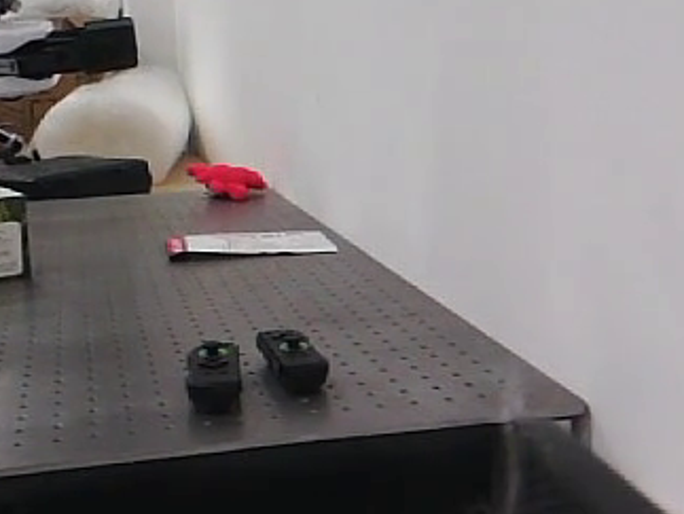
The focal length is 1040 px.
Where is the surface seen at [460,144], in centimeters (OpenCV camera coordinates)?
(10.4, -9.9, 92.7)

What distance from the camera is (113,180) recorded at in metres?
1.932

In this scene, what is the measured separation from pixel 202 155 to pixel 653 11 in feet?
6.591

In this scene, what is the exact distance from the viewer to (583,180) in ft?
2.340

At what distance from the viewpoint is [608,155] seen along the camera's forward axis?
2.227 ft

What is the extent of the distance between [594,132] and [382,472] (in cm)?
26.3

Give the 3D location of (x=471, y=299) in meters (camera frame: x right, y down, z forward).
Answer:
(0.113, 0.037, 0.934)

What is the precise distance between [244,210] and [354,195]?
13.17 inches

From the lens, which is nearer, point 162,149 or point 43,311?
point 43,311

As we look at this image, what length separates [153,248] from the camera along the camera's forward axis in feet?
4.247

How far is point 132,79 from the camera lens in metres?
2.348

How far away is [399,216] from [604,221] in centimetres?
43.3

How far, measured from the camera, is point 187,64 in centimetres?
286.6

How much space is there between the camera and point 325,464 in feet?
2.233

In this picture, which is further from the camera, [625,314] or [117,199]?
[117,199]

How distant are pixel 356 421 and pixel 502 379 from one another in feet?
0.461

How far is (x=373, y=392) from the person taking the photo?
0.768m

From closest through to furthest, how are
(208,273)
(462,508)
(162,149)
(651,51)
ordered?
(651,51)
(462,508)
(208,273)
(162,149)

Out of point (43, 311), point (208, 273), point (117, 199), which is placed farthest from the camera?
point (117, 199)

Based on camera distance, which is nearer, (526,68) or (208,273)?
(526,68)

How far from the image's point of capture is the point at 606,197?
68.6 cm

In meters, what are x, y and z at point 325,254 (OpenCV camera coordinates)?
(-0.020, -0.003, 1.244)

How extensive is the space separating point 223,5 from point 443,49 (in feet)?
4.336
